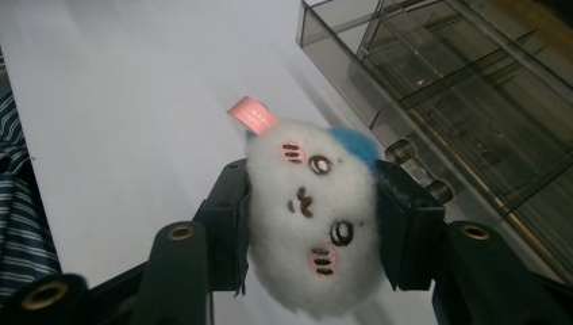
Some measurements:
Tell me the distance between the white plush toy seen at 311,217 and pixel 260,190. 1.6 centimeters
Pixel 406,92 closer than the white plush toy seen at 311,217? no
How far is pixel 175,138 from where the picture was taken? 22.3 centimeters
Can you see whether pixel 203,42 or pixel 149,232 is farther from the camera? pixel 203,42
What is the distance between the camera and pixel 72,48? 25.4 centimeters
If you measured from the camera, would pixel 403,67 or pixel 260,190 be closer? pixel 260,190
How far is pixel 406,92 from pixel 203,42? 18.7 centimeters
